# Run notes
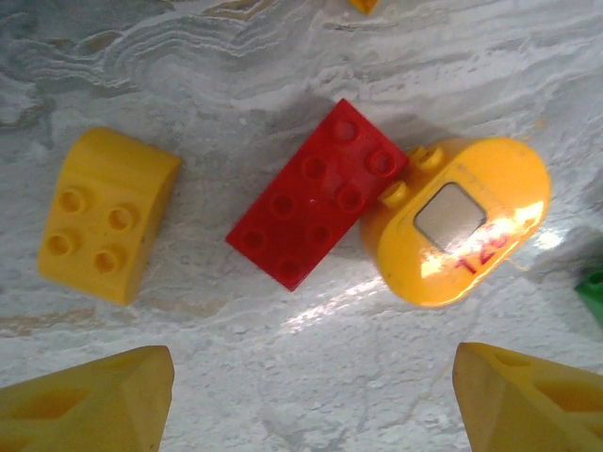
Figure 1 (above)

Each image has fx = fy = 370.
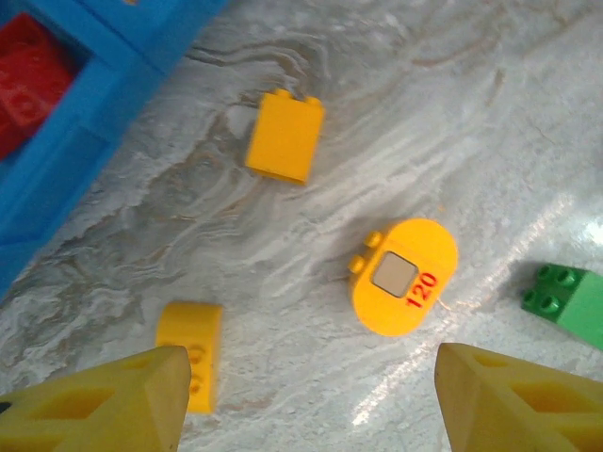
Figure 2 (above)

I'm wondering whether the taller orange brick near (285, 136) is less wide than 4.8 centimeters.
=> yes
